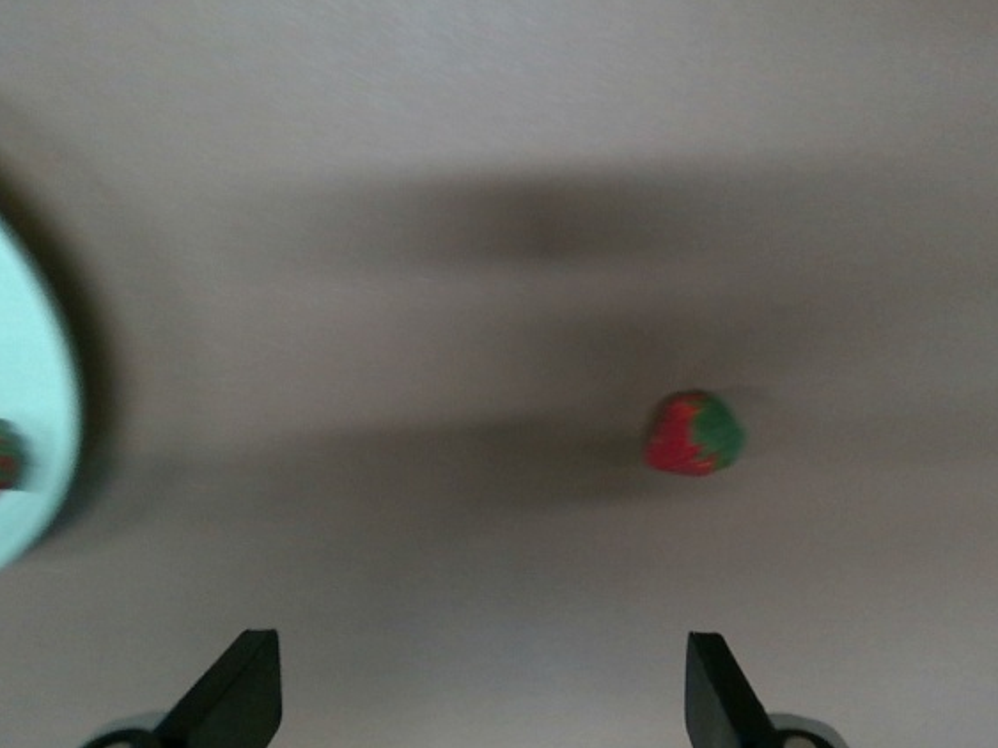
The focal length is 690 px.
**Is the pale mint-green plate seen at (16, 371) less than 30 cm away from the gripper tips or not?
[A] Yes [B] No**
A

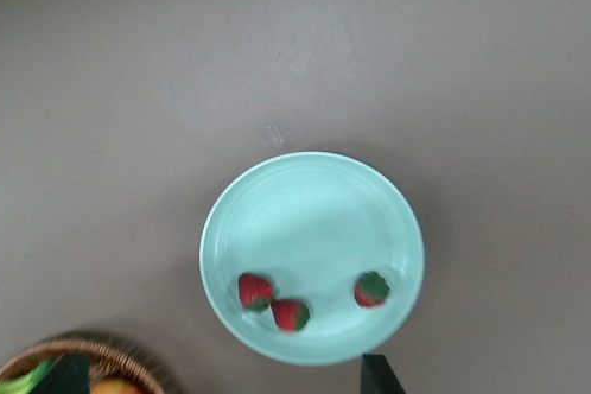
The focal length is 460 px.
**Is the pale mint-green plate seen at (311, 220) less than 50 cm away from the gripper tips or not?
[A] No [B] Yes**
B

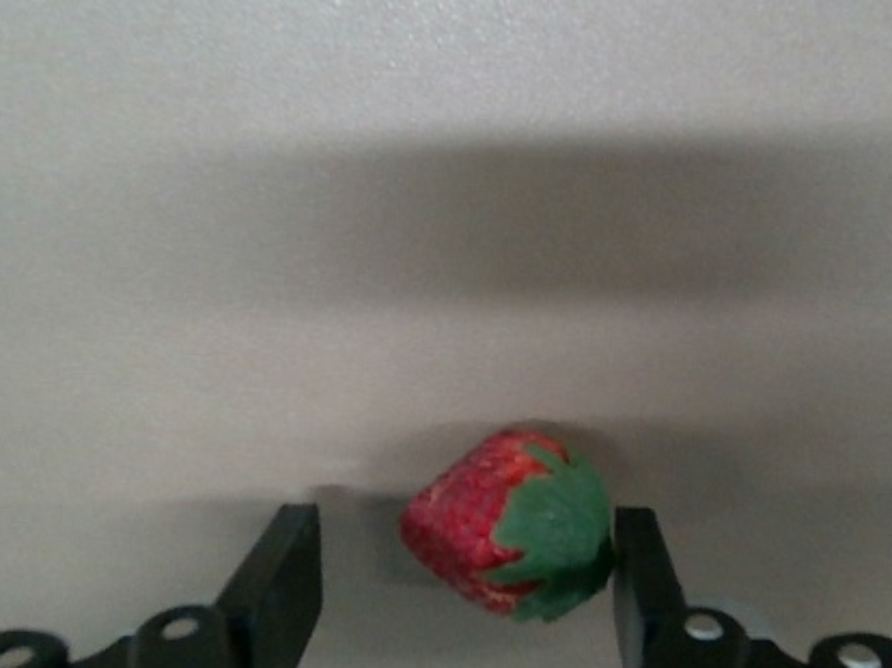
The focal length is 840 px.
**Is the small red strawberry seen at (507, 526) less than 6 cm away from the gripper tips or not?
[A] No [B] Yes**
B

